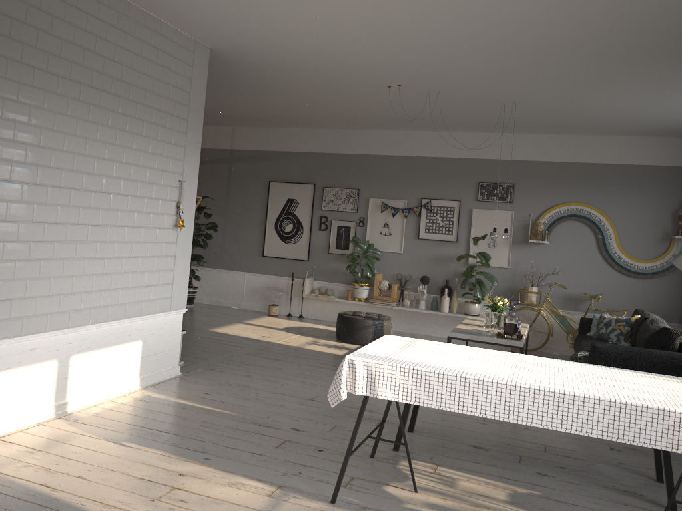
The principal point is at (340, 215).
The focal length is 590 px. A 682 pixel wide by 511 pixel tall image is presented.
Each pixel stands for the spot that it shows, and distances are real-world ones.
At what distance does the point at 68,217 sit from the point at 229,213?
19.3 feet

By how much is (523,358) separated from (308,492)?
1419 mm

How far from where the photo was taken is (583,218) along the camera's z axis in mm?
7963

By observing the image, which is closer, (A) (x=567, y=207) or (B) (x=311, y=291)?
(A) (x=567, y=207)

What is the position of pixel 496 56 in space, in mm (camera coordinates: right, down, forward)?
(1308, -1339, 4955)

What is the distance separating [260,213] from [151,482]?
6683 mm

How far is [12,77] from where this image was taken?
11.5ft

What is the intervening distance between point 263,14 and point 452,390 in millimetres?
3057

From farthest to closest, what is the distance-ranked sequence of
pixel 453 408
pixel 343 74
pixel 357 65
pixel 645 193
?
pixel 645 193
pixel 343 74
pixel 357 65
pixel 453 408

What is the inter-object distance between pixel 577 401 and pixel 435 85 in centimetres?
405

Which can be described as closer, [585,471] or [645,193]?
[585,471]

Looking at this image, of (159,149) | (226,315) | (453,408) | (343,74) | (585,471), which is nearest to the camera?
(453,408)

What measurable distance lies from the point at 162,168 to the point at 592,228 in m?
5.78

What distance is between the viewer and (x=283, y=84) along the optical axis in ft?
21.7

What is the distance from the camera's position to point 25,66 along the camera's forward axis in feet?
11.8

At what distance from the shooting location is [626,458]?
13.6ft

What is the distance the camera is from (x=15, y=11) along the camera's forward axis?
3.49 meters

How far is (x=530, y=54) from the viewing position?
4845 mm

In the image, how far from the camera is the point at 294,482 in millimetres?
3295

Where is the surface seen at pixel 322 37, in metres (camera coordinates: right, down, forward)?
(-0.16, -1.47, 4.86)

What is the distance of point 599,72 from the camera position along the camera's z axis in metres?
5.17

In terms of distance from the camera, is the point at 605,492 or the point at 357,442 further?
the point at 357,442

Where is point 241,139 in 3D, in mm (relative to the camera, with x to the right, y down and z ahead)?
(-1666, -1271, 9858)
